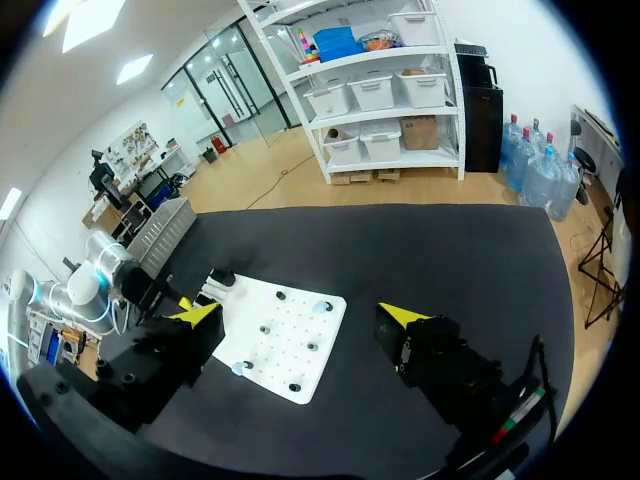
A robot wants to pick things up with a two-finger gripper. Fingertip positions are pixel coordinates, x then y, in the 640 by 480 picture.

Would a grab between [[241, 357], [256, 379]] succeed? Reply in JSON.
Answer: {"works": true}

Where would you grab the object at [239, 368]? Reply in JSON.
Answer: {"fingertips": [[237, 386], [258, 350]]}

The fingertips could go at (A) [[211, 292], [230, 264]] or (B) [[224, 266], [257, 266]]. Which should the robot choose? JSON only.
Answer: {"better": "A", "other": "misses"}

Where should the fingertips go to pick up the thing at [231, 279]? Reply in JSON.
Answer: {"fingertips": [[219, 292], [231, 268]]}

